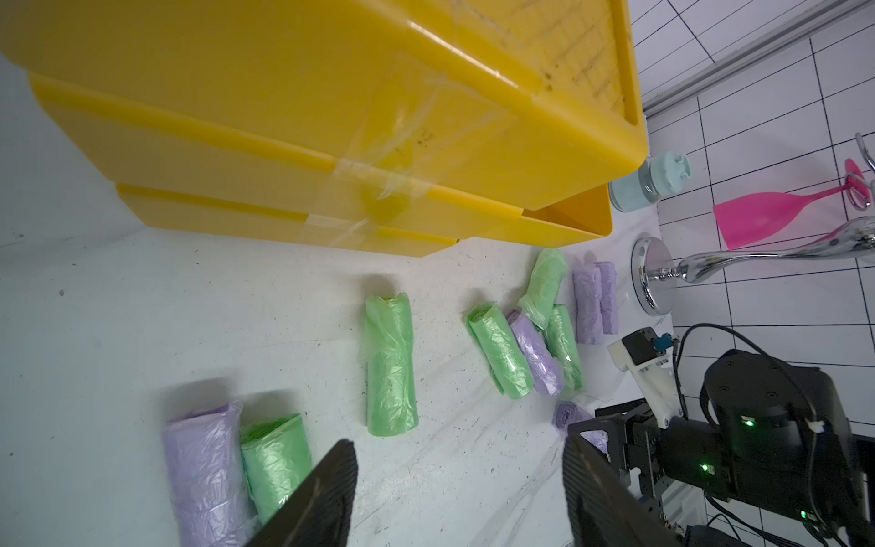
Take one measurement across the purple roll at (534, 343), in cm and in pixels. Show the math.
Real span ≈ 10.2 cm
Edges: (522, 313), (555, 394)
Apparent span = √((555 − 522)² + (394 − 313)²) = 87 px
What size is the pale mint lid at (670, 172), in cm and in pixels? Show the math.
Real span ≈ 6.6 cm
Edges: (652, 178), (690, 167)
Apparent span = √((690 − 652)² + (178 − 167)²) = 40 px
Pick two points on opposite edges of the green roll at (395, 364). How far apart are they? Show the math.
Real span ≈ 3.7 cm
Edges: (366, 366), (412, 363)
Apparent span = √((412 − 366)² + (366 − 363)²) = 46 px
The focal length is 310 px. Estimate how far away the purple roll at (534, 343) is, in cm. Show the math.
Depth = focal length × real span ÷ apparent span = 310 × 10.2 ÷ 87 = 36.3 cm
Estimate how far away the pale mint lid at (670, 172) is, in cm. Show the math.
Depth = focal length × real span ÷ apparent span = 310 × 6.6 ÷ 40 = 51.1 cm
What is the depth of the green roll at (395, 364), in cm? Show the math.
Depth = focal length × real span ÷ apparent span = 310 × 3.7 ÷ 46 = 24.9 cm
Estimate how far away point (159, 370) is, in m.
0.197
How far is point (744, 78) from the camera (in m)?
0.621
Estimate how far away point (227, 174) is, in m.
0.128
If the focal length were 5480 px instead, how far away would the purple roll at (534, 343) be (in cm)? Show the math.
Depth = focal length × real span ÷ apparent span = 5480 × 10.2 ÷ 87 = 642.5 cm
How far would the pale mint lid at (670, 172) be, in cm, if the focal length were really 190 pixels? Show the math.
Depth = focal length × real span ÷ apparent span = 190 × 6.6 ÷ 40 = 31.4 cm
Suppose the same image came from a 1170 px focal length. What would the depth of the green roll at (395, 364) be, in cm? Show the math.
Depth = focal length × real span ÷ apparent span = 1170 × 3.7 ÷ 46 = 94.1 cm
